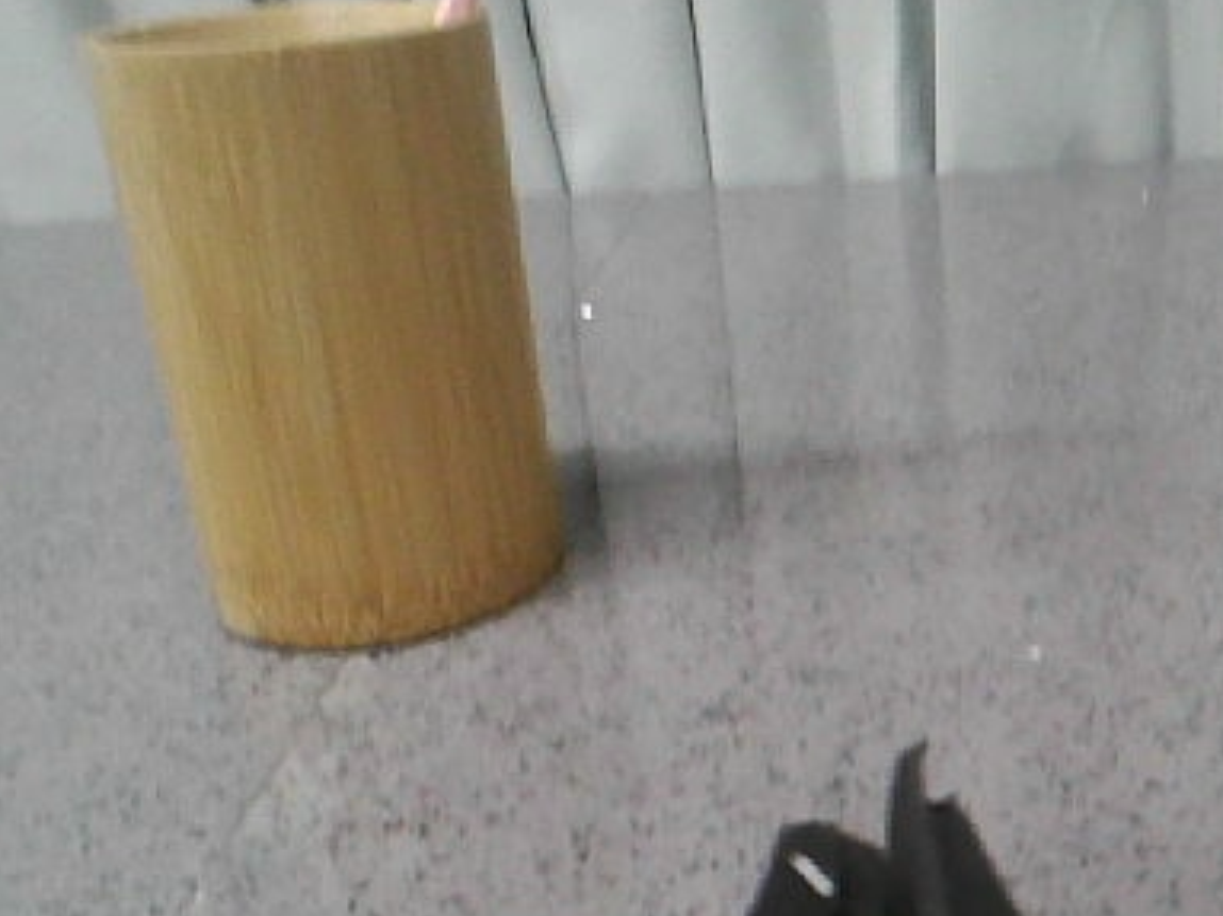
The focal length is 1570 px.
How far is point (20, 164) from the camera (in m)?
0.766
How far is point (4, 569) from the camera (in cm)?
40.0
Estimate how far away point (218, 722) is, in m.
0.323
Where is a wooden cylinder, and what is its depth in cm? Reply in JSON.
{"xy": [308, 151], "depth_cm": 30.5}
